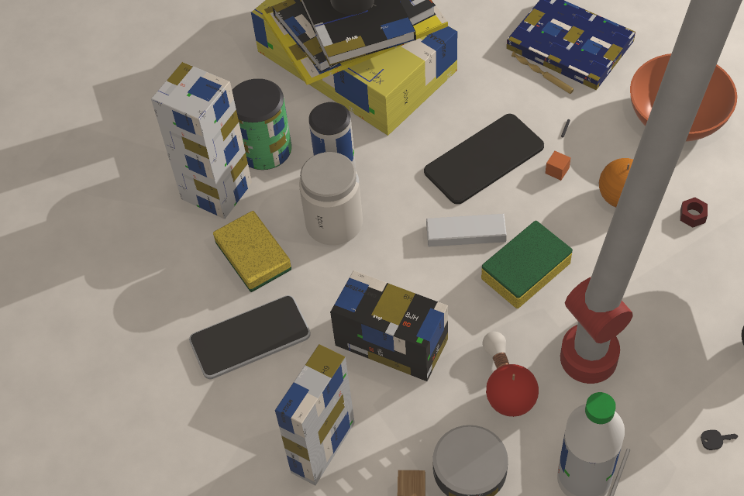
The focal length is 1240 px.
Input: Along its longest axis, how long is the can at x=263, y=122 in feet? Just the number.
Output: 0.4
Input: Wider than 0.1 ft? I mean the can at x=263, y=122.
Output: Yes
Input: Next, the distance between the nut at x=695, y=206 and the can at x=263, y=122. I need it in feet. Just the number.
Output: 1.9
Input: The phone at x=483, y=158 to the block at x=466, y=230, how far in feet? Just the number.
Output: 0.4
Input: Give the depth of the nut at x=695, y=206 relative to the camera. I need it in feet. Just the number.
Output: 5.3
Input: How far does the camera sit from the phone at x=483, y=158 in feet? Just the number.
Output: 5.5
